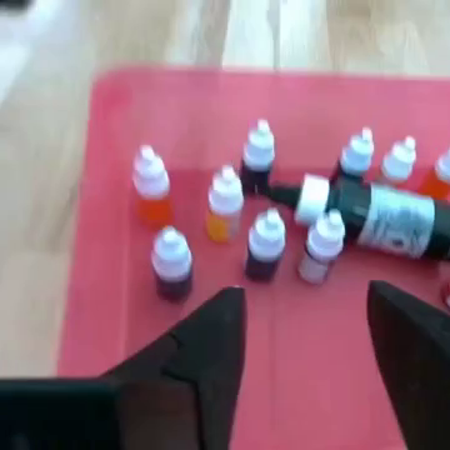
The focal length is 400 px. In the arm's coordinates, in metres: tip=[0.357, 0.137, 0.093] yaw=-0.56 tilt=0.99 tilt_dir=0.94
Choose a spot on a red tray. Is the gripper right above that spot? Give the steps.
Red tray: pixel (313, 405)
Where the gripper would land: (266, 388)
Gap right in the image ≈ 0.022 m
Gap up in the image ≈ -0.007 m
Image right, in the arm's axes = (cos(yaw), sin(yaw)) = (cos(-0.56), sin(-0.56)) = (0.847, -0.531)
Image up, in the arm's axes = (-sin(yaw), cos(yaw)) = (0.531, 0.847)
Move = gap right × image right + gap up × image up = 0.022 × (0.847, -0.531) + (-0.007) × (0.531, 0.847) = (0.015, -0.018) m
Target = tip + move = (0.357, 0.137) + (0.015, -0.018) = (0.372, 0.119) m
Length of the move = √(0.015² + (-0.018)²) = 0.023 m
Lined up (within 0.02 m)? 0.023 ≥ 0.02, so no
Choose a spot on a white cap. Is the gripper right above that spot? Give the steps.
White cap: pixel (151, 181)
Where the gripper would land: (266, 388)
Gap right in the image ≈ -0.062 m
Gap up in the image ≈ 0.082 m
Image right, in the arm's axes = (cos(yaw), sin(yaw)) = (cos(-0.56), sin(-0.56)) = (0.847, -0.531)
Image up, in the arm's axes = (-sin(yaw), cos(yaw)) = (0.531, 0.847)
Move = gap right × image right + gap up × image up = -0.062 × (0.847, -0.531) + 0.082 × (0.531, 0.847) = (-0.009, 0.102) m
Target = tip + move = (0.357, 0.137) + (-0.009, 0.102) = (0.348, 0.239) m
Length of the move = √((-0.009)² + 0.102²) = 0.102 m
Lined up (within 0.02 m)? 0.102 ≥ 0.02, so no
